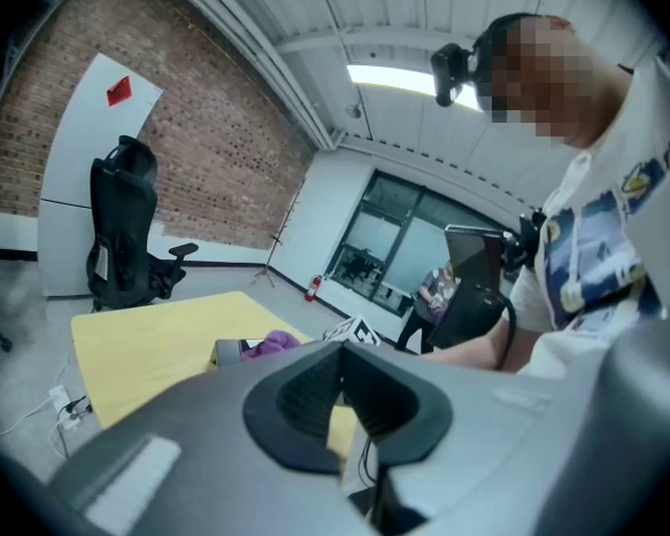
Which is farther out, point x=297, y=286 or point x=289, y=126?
point x=297, y=286
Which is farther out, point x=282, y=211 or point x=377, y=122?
point x=282, y=211
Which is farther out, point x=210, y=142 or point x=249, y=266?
point x=249, y=266
